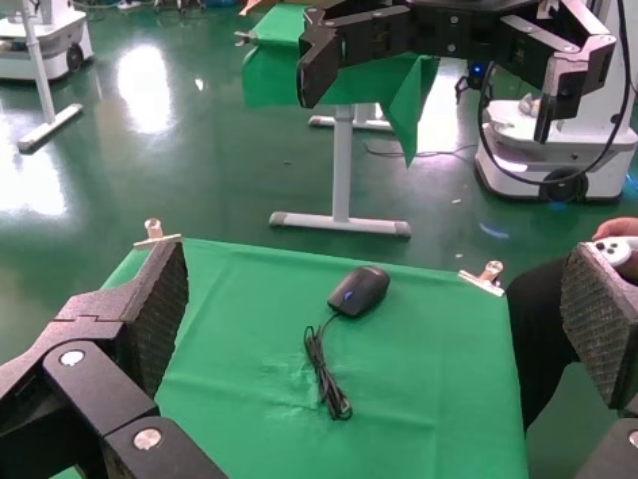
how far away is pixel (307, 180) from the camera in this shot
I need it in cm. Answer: 256.1 centimetres
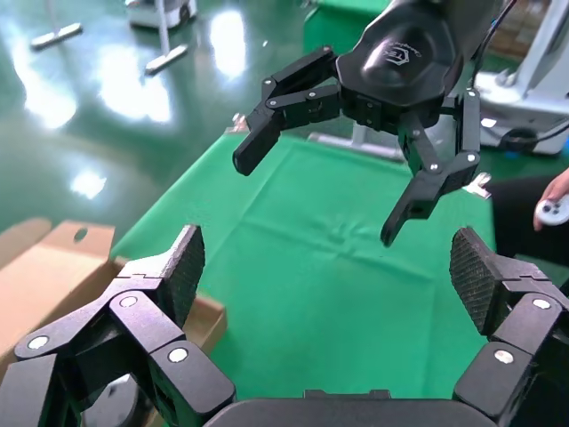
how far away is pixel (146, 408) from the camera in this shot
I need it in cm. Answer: 43.3 centimetres
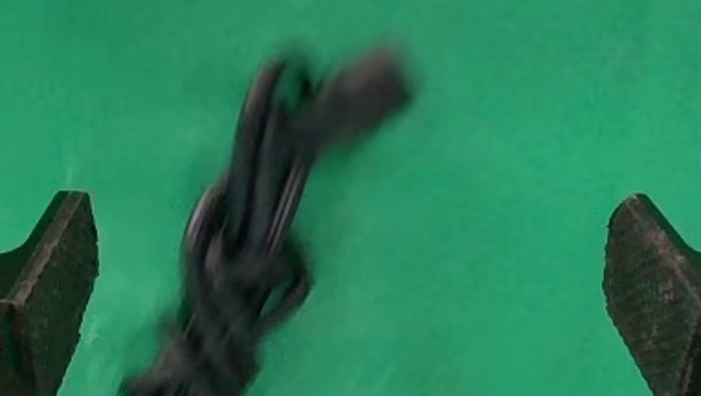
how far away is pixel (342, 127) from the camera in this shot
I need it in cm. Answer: 23.6 centimetres
